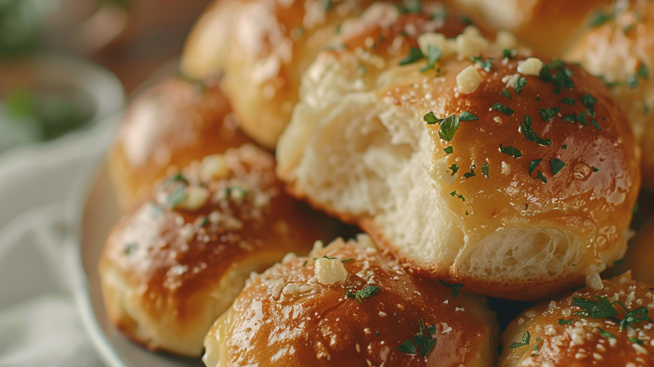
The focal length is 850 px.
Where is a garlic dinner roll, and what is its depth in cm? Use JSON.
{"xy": [465, 157], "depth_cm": 18.2}
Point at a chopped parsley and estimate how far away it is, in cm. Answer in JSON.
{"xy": [420, 341], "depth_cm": 18.0}
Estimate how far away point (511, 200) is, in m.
0.18
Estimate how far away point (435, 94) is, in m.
0.19
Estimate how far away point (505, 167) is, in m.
0.18
